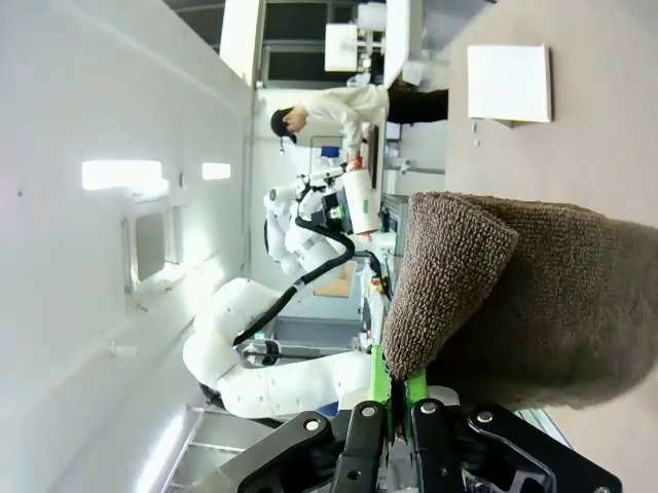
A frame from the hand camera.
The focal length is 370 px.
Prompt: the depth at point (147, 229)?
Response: ~285.6 centimeters

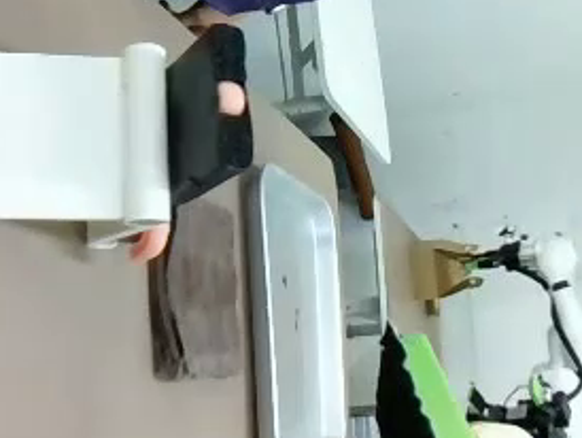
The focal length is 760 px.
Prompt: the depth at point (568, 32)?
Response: ~358.3 centimeters

